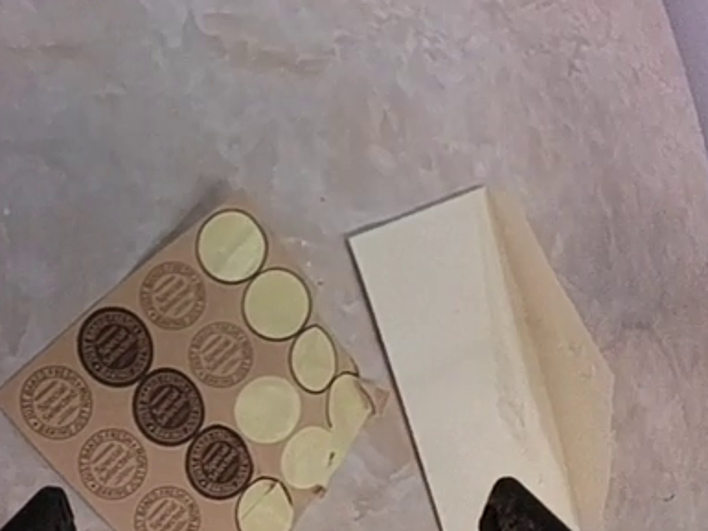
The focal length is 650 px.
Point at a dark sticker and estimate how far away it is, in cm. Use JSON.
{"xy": [114, 342], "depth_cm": 21.3}
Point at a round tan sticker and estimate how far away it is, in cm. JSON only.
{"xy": [168, 511], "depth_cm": 20.6}
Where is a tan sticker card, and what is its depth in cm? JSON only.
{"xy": [201, 406], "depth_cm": 22.4}
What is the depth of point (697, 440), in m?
0.455
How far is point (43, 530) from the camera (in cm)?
8.0
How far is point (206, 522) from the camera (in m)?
0.212
